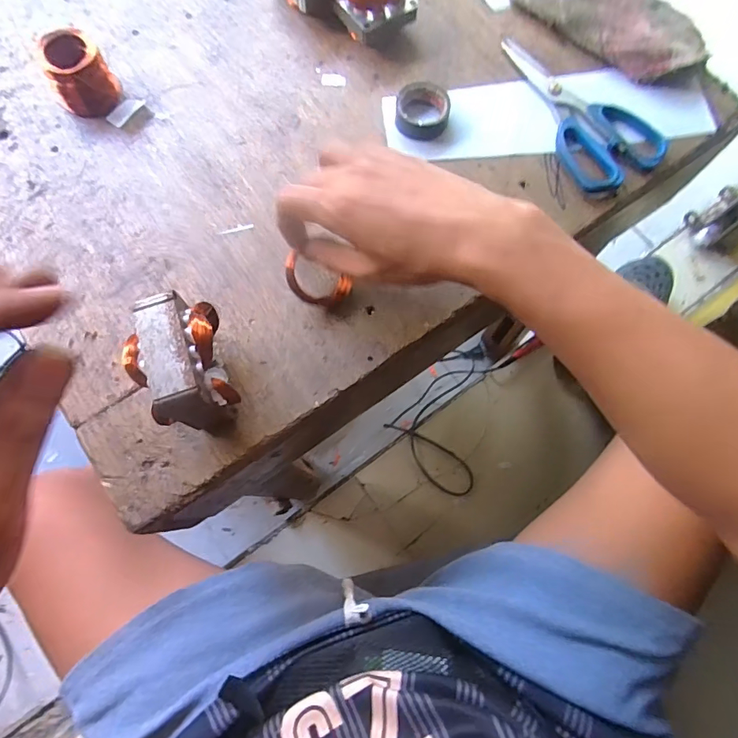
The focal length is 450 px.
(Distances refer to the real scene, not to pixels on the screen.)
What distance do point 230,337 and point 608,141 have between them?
0.361 m

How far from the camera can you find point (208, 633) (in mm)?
419

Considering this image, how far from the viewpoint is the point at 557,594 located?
15.07 inches

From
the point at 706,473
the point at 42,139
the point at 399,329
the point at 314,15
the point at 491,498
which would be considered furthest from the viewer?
the point at 491,498

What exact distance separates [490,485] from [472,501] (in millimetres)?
41

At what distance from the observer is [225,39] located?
1.418ft

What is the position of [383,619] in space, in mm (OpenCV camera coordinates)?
(13, 216, 390)

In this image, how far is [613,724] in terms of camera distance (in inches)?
13.74

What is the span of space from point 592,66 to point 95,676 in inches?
28.20

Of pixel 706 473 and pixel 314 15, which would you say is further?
pixel 314 15

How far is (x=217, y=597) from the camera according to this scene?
0.444 m

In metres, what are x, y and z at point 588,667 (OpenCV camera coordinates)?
(0.174, 0.237, 0.359)

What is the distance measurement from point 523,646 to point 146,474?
325mm

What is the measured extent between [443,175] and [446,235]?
4.5cm

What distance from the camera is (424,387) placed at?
1.013 metres

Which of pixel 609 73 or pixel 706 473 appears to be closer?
pixel 706 473

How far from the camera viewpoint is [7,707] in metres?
0.809

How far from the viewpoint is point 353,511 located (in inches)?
30.71

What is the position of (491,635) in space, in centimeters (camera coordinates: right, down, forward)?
(10.1, 22.0, 37.4)

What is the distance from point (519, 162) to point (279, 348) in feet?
0.867

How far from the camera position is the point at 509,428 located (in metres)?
0.813

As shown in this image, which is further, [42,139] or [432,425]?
[432,425]

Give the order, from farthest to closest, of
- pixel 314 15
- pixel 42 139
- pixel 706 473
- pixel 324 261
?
1. pixel 314 15
2. pixel 42 139
3. pixel 324 261
4. pixel 706 473
